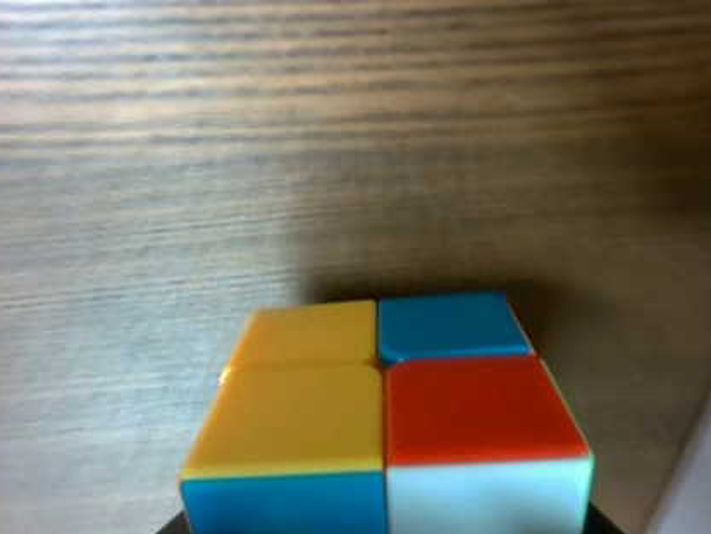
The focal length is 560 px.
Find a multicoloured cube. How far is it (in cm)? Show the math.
Pixel: (386, 476)
Edges: (190, 456), (591, 456)
Size in the image = 591 - 190 = 401 px
Actual size ~ 5.1 cm
Distance from the camera = focal length * actual size / size in the image = 560 * 5.1 / 401 = 7.1 cm
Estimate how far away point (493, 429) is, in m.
0.073
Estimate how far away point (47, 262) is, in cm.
12.3
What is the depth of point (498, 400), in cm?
7.9
